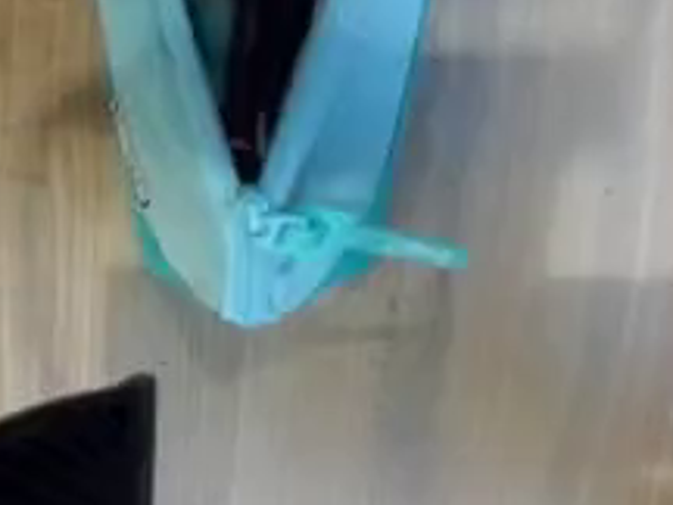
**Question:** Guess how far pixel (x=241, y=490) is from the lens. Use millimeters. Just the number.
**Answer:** 393

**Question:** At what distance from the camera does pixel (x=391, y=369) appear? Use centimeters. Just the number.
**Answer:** 39.2

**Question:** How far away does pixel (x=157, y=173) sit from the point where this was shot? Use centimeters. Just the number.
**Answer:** 31.6

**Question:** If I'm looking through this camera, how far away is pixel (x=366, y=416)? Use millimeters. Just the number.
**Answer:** 393

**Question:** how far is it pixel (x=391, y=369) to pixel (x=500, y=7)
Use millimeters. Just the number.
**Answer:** 123

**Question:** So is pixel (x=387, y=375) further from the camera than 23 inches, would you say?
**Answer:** nope

